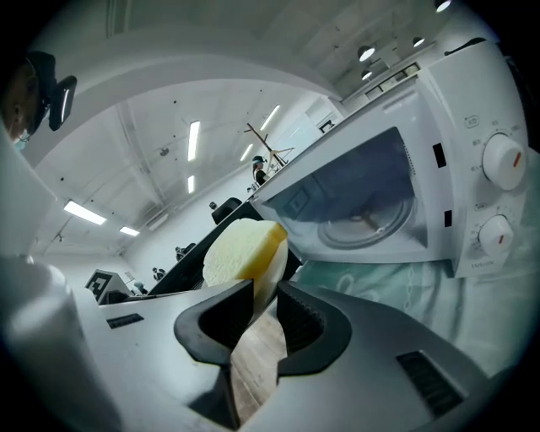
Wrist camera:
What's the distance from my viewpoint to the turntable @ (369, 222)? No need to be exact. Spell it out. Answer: Twenty-four centimetres
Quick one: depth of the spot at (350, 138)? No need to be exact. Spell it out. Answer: Eleven centimetres
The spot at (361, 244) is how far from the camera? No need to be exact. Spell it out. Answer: Twenty-two centimetres
